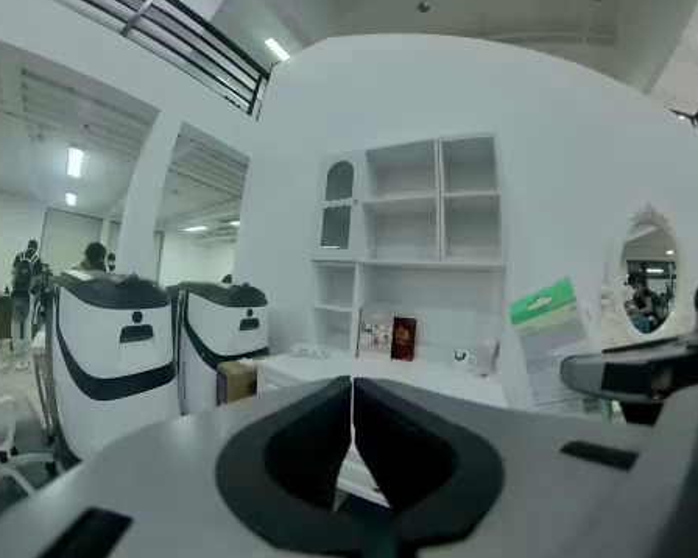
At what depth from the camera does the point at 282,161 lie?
6.585ft

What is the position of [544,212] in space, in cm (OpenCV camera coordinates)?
(100.8, -32.4, 97.4)

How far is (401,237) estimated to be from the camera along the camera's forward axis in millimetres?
1379

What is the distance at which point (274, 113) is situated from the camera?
2186 millimetres

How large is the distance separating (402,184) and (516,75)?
1101mm

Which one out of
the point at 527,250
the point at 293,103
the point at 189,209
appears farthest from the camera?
the point at 189,209

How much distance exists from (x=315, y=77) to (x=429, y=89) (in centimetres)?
133.6

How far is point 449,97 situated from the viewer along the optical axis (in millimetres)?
1230

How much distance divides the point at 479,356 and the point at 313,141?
197.5 centimetres

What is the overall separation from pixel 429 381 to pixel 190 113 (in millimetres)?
2723

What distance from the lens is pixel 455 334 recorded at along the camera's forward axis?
3.929 feet

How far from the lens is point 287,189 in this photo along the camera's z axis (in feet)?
6.33

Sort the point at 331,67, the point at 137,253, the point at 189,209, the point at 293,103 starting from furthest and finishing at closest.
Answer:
the point at 189,209, the point at 293,103, the point at 331,67, the point at 137,253

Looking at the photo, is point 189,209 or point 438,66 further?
point 189,209

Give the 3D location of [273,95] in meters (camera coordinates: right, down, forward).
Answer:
(-0.913, -2.170, 2.263)

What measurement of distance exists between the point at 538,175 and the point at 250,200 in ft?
7.86

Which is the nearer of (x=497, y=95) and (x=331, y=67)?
(x=497, y=95)

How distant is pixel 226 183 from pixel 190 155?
830 mm

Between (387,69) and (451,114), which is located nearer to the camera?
(451,114)

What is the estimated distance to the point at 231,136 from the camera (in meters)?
2.04

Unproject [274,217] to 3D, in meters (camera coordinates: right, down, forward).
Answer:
(-0.659, -0.542, 1.988)

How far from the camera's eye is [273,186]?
2.04 m

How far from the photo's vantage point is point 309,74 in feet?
6.48
